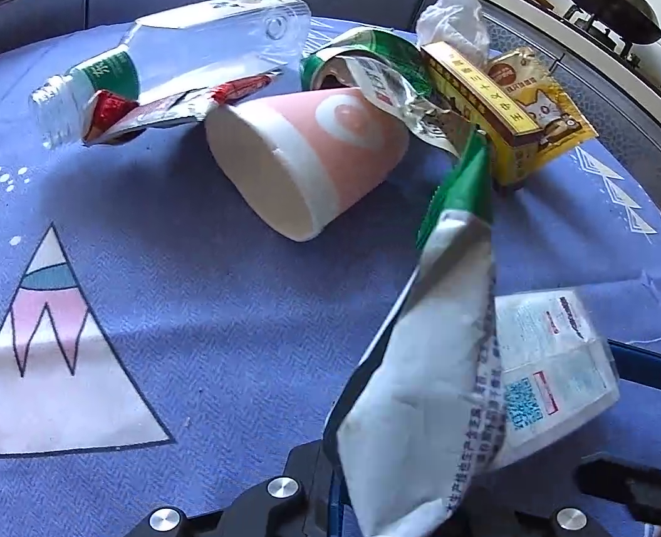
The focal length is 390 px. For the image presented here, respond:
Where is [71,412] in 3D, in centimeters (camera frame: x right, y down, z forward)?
(-9.4, 4.8, 10.8)

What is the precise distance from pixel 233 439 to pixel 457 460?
0.277ft

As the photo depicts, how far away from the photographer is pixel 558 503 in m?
0.123

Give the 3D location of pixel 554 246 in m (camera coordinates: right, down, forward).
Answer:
(0.153, -0.019, 0.233)

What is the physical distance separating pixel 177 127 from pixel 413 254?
158 millimetres

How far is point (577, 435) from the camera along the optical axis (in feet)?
0.484

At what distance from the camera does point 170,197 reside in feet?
0.578

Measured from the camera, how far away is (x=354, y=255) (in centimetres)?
18.0

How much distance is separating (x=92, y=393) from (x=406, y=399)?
114mm

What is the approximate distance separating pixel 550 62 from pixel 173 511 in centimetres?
89.4

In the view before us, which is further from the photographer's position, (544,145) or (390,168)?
(544,145)

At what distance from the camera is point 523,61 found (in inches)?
9.71

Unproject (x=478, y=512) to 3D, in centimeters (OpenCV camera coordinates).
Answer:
(3.0, 5.1, 6.4)

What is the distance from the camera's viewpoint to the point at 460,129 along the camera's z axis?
0.618 feet

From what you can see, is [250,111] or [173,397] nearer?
[173,397]

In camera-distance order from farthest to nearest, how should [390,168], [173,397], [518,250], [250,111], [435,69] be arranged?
[435,69]
[518,250]
[390,168]
[250,111]
[173,397]

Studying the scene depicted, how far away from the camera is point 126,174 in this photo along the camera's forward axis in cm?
17.9

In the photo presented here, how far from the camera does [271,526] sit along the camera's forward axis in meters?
0.065

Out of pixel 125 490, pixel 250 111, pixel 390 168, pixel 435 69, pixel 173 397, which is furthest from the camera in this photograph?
pixel 435 69

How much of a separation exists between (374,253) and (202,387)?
0.101 meters

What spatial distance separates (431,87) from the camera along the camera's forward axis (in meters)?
0.256

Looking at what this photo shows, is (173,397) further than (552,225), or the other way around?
(552,225)

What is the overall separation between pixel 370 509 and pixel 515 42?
908mm
